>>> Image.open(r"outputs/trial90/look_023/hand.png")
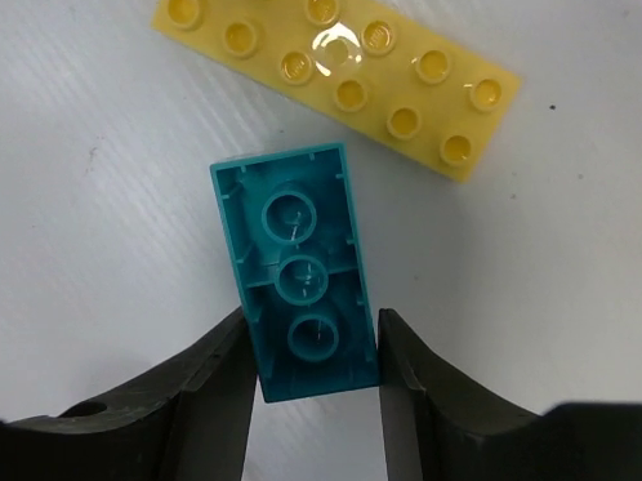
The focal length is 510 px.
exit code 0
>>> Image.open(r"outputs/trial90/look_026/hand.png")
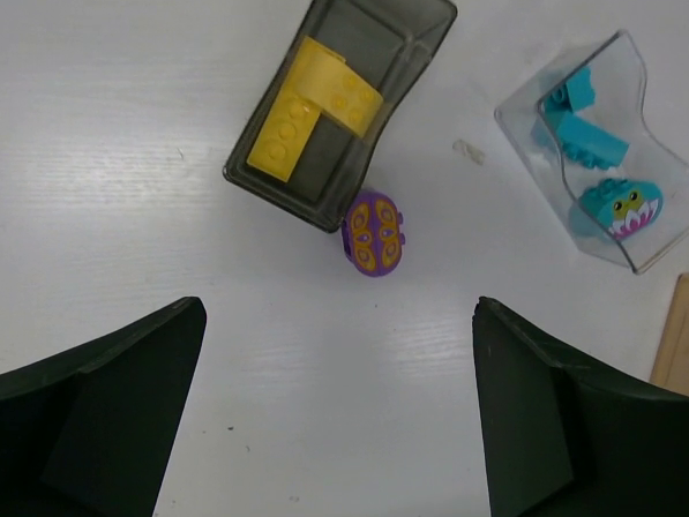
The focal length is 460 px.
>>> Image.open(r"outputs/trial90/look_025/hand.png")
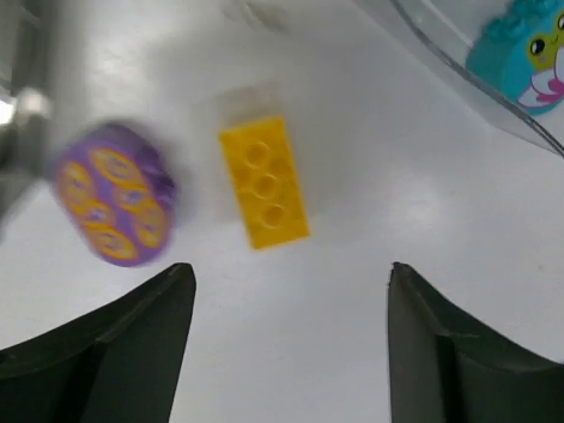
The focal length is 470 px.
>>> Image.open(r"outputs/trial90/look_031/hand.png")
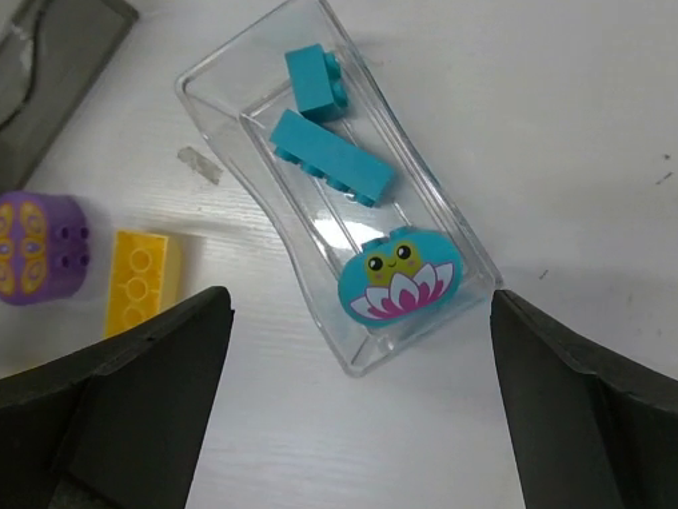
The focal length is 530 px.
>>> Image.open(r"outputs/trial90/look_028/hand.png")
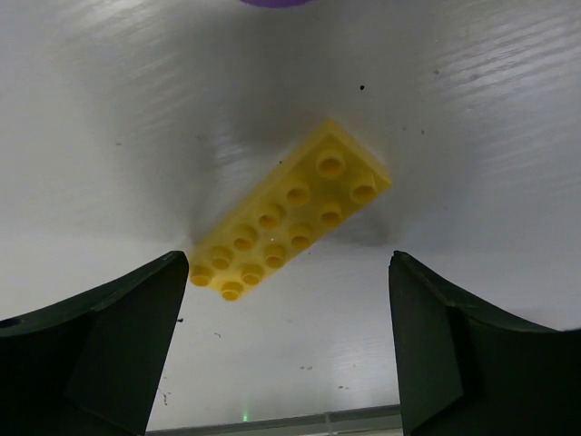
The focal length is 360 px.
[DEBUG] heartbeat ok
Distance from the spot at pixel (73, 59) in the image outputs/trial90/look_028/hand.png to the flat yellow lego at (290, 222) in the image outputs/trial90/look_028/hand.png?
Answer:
around 3.5 inches
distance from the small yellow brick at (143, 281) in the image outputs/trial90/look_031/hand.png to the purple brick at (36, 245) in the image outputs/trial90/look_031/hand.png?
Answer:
around 2.4 inches
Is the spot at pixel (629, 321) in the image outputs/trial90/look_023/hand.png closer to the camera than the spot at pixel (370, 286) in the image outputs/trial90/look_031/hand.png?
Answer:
yes
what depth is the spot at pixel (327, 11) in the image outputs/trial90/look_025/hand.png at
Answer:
around 8.7 inches
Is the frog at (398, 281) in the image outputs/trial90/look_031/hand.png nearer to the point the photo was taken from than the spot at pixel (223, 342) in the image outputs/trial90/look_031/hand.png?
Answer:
no
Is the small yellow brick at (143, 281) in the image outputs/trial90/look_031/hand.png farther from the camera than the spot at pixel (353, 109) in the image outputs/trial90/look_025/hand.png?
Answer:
yes
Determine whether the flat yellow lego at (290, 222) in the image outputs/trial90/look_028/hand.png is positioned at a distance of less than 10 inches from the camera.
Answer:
yes
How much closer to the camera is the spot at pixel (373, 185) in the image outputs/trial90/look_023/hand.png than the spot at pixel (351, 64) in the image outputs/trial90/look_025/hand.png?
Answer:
3.1 inches
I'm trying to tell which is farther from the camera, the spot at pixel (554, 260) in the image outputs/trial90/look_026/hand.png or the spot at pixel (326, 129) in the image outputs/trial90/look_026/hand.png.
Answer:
the spot at pixel (554, 260) in the image outputs/trial90/look_026/hand.png
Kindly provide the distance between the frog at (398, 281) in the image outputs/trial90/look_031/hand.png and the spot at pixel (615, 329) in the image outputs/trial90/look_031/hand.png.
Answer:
around 4.8 inches
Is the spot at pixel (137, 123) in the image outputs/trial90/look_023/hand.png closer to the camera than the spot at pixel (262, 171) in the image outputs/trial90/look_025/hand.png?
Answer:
yes
